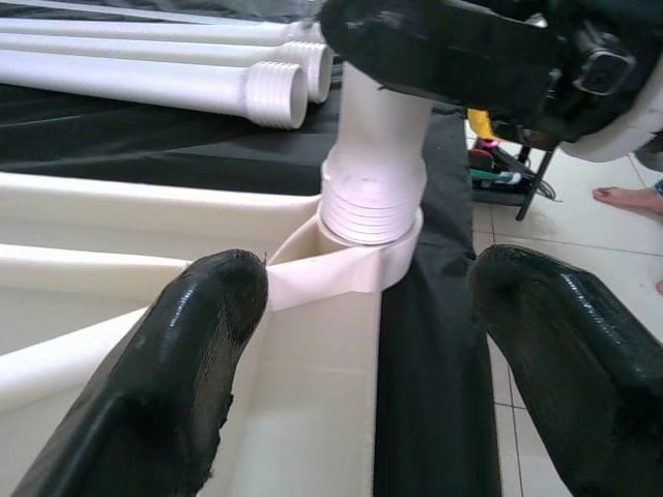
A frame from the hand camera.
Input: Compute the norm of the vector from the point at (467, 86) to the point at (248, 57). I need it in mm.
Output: 316 millimetres
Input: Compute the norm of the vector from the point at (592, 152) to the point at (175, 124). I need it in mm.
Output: 344 millimetres
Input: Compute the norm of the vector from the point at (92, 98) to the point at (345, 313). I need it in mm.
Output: 363 millimetres
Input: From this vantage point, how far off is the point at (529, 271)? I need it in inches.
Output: 3.1 inches
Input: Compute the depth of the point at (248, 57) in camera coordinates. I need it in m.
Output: 0.373 metres
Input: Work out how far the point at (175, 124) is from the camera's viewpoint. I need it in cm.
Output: 38.1 centimetres
